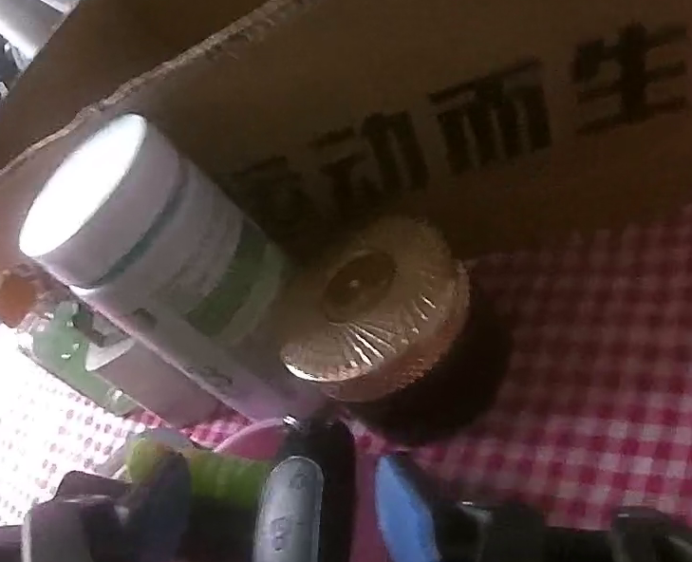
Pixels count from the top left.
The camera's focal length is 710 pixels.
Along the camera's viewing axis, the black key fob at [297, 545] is 0.123 metres out.
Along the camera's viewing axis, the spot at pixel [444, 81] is 0.148 metres out.
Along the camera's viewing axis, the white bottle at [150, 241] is 0.158 metres out.
